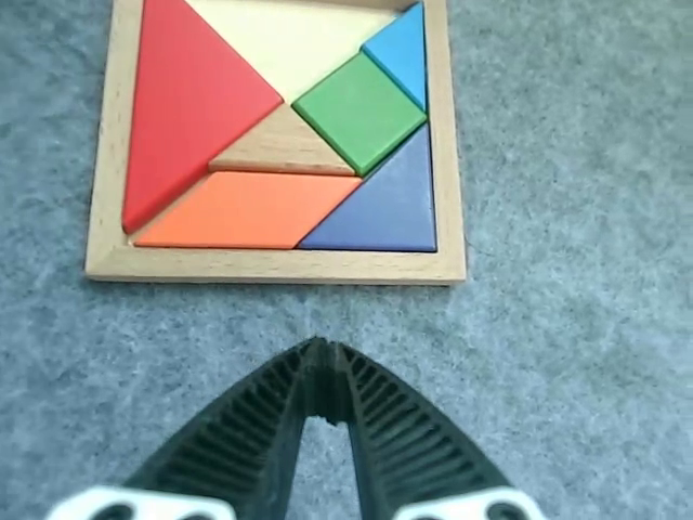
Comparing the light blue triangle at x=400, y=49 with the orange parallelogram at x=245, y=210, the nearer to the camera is the orange parallelogram.
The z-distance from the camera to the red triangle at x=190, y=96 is 6.6 inches.
